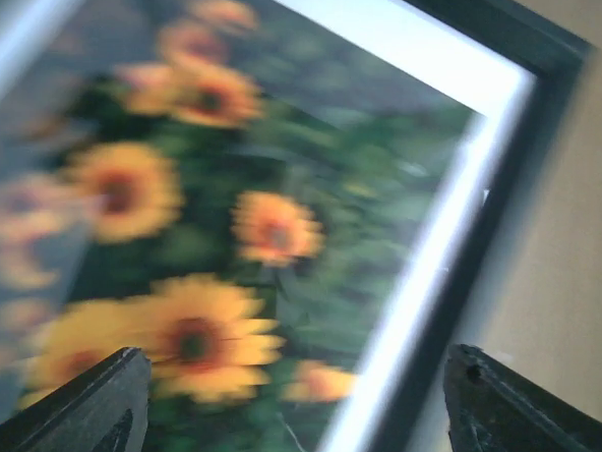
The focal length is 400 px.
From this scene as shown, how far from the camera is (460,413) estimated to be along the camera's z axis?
88 millimetres

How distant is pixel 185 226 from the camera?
0.217m

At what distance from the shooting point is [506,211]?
0.243 metres

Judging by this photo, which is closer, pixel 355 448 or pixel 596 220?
pixel 355 448

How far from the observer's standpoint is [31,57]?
0.225 m

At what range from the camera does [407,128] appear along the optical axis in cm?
25.3

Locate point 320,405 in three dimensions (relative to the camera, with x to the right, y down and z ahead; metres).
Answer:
(0.010, 0.095, 0.210)

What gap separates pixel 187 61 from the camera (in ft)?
0.778

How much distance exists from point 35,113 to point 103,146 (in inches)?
1.71

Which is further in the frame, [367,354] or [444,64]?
[444,64]

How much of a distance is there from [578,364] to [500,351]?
4.9cm

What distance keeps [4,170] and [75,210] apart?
0.149 feet

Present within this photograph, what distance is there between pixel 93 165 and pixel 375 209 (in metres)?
0.163

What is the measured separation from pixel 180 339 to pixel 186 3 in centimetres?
20.2

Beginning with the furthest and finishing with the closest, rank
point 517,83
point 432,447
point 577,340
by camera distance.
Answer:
point 517,83, point 577,340, point 432,447

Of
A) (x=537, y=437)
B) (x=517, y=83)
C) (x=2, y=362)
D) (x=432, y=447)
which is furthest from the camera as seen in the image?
(x=517, y=83)

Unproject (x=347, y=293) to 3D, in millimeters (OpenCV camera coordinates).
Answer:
(26, 38, 228)

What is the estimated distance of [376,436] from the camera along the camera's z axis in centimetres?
21.1

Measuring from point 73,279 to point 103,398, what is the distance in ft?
0.501

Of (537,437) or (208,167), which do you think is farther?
(208,167)

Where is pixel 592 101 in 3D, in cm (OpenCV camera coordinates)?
(19.9, -8.5, 27.5)

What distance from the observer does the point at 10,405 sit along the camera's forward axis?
190 mm

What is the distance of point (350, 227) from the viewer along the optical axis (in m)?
0.236
